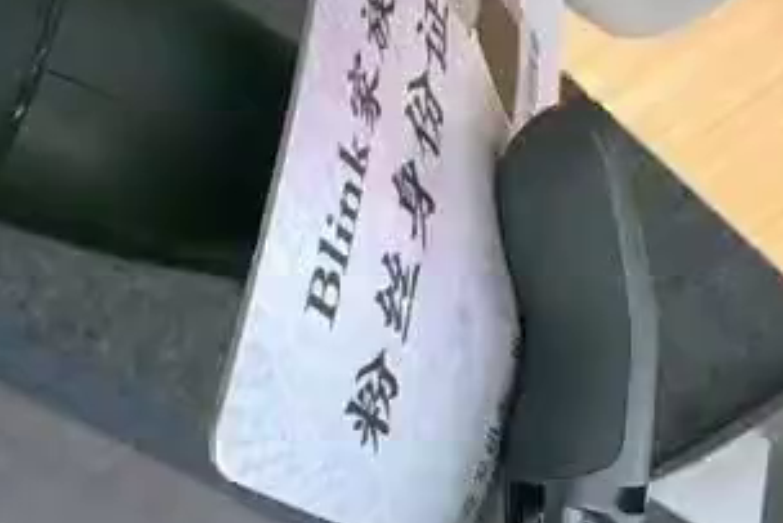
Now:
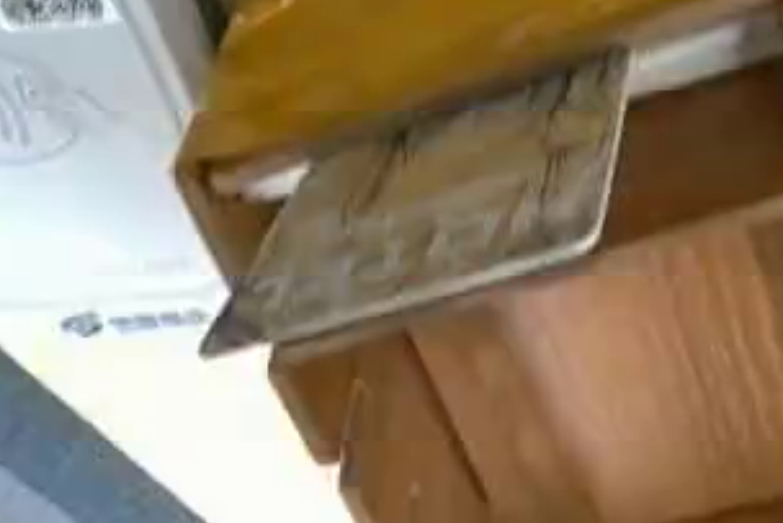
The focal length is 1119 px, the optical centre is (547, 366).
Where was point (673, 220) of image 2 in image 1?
out of view
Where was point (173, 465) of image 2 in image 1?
[770, 215]
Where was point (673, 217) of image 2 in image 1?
out of view
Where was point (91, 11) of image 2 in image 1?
out of view
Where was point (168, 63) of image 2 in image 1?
out of view
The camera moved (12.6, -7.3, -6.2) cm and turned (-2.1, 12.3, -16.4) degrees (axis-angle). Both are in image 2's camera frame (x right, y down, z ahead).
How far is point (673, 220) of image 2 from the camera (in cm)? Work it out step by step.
Same point in image 1: out of view, so can't triangulate
Depth ≈ 17.3 cm
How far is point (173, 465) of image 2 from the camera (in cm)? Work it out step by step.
Same point in image 1: (770, 215)
Lens distortion: small
With the camera's turn undone = (770, 215) rotated by (2.1, -12.3, 16.4) degrees = (569, 212)
Disparity in x = 569 - 173 = 396 px
Pixels from centre = 569 - 547 = 22 px
Depth = (focal length × move right - pixels from centre × move ahead) / disparity = (1119 × 12.6 - 22 × (-6.2)) / 396 = (14099.4 - (-136.4)) / 396 = 14235.8 / 396 = 35.9 cm
